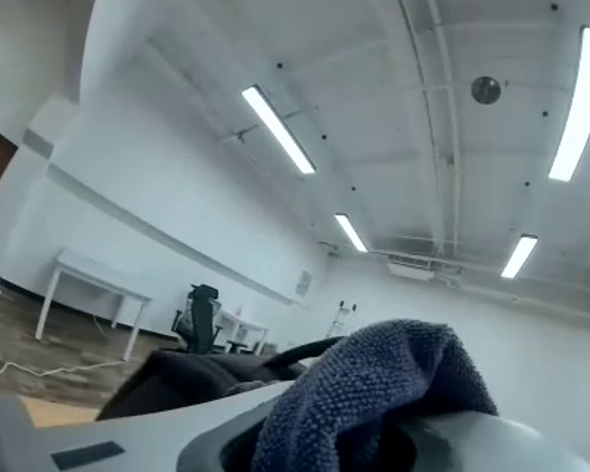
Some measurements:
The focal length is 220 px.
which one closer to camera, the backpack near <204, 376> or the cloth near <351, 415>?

the cloth

